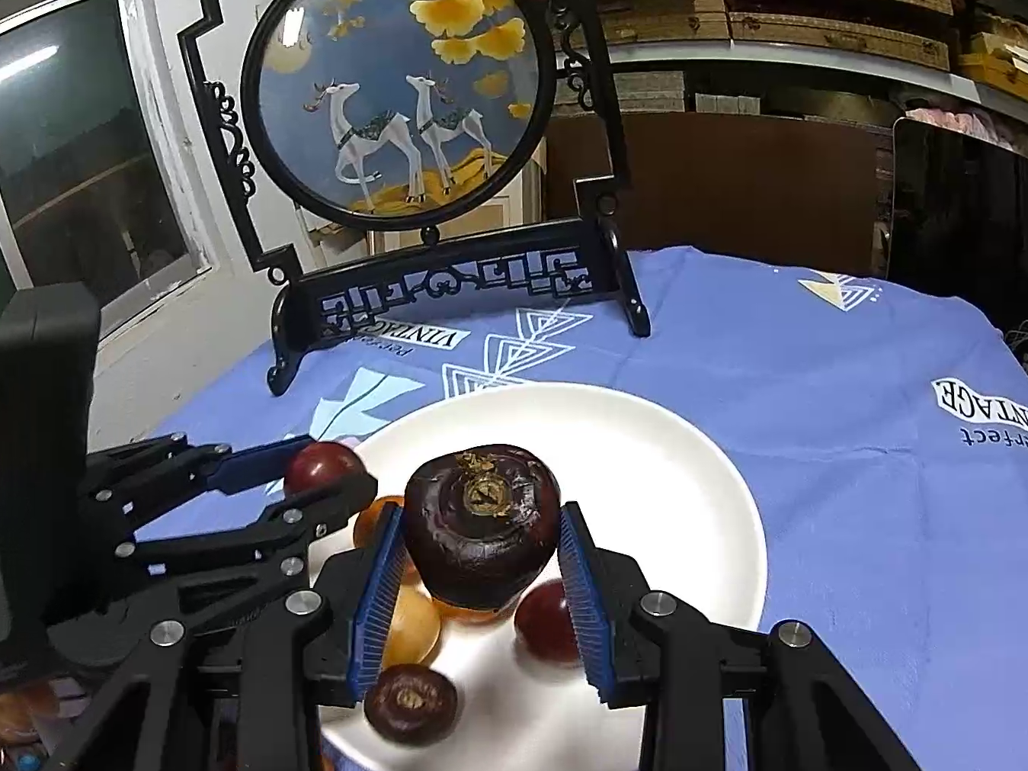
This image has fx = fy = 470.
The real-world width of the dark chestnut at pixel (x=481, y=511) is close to 39 millimeters.
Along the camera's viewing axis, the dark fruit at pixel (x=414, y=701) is 166 millimeters out.
